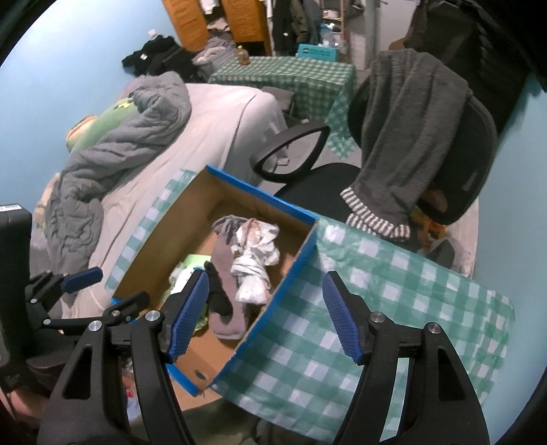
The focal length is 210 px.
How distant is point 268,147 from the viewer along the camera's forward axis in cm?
58.6

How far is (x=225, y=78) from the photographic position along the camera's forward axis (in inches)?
55.89

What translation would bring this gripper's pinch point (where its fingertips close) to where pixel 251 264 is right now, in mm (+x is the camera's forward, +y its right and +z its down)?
(149, -20, 20)

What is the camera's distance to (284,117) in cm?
131.1

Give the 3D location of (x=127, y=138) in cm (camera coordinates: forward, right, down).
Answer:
(83.5, -69.0, -41.9)

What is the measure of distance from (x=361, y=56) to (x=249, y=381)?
2.546 meters

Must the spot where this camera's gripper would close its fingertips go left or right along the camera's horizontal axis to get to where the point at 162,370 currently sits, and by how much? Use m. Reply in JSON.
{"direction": "left", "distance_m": 0.037}

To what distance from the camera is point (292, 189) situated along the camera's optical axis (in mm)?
686

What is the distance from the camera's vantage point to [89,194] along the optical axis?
2.794 feet

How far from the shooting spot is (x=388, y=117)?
44.0 centimetres

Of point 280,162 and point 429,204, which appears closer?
point 429,204

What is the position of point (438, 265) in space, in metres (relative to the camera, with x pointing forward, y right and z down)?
(0.298, 0.335, 0.085)

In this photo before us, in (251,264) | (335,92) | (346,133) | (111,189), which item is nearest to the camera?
(251,264)

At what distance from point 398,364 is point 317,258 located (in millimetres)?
253

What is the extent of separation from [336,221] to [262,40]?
2.200 meters

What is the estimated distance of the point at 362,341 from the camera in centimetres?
6.8

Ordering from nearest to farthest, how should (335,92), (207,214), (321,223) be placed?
1. (321,223)
2. (207,214)
3. (335,92)

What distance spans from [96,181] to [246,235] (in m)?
1.084

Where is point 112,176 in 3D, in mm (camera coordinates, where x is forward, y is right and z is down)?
(943, -853, -256)

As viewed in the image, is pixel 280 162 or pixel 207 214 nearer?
pixel 207 214

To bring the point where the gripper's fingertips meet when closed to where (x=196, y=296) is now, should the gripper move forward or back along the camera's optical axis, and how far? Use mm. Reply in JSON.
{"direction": "back", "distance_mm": 29}

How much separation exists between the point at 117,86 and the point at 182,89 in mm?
951

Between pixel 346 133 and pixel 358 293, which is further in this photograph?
pixel 346 133

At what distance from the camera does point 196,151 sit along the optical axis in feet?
2.962

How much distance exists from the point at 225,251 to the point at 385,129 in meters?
0.509

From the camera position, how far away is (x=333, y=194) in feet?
2.142

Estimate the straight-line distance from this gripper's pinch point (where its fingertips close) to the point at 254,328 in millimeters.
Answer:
162
